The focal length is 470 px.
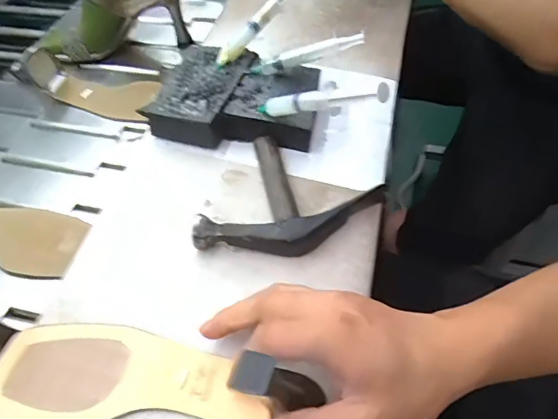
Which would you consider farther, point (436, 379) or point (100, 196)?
point (100, 196)

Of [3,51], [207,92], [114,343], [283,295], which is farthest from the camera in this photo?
[3,51]

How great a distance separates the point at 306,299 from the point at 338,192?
151mm

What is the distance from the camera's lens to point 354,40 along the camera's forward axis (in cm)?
45.8

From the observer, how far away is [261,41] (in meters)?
0.594

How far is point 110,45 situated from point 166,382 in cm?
51.6

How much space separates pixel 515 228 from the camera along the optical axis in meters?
0.801

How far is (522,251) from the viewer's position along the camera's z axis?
105.6 cm

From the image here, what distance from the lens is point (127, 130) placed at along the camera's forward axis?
583 mm

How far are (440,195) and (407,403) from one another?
0.590m

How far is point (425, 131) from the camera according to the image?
1295 mm

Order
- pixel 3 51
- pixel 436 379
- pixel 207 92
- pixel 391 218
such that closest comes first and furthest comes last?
1. pixel 436 379
2. pixel 207 92
3. pixel 3 51
4. pixel 391 218

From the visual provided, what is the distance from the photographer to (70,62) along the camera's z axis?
66.4 centimetres

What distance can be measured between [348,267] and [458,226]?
0.522m

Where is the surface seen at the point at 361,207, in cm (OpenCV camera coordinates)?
(7.4, -0.1, 41.8)

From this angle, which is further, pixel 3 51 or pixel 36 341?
pixel 3 51

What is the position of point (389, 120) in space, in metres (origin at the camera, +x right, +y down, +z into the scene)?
(0.116, -0.094, 0.490)

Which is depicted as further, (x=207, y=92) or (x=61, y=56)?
(x=61, y=56)

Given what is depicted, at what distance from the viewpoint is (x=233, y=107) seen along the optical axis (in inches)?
18.21

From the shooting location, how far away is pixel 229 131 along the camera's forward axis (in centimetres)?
47.0

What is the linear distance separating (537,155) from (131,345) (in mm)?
650

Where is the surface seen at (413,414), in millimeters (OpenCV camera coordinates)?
(78, 119, 272)

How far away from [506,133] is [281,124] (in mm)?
418
